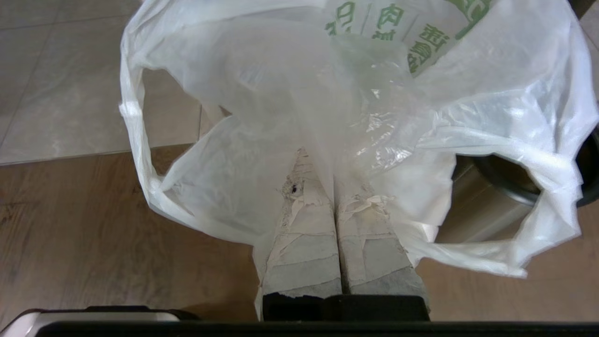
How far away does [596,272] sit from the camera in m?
0.656

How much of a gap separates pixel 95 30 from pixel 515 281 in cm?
152.1

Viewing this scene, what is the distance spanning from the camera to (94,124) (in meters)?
0.912

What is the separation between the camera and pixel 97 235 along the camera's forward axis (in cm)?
75.5

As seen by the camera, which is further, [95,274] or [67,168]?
[67,168]

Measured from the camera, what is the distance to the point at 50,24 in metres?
1.142

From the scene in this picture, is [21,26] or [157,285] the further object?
[21,26]

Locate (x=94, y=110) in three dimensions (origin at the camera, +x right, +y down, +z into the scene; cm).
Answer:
(-64.0, -18.1, 93.5)

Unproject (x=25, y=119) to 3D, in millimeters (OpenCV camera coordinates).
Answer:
(-856, -153, 936)

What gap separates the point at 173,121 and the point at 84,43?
543 millimetres

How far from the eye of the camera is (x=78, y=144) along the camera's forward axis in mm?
881

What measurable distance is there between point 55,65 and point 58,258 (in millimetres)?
705

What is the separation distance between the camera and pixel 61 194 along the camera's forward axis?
81.1 cm

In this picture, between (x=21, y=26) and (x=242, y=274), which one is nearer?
(x=242, y=274)

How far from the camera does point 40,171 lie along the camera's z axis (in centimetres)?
84.8

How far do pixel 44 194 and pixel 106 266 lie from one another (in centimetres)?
30.4

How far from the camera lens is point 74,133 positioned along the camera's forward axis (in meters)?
0.900
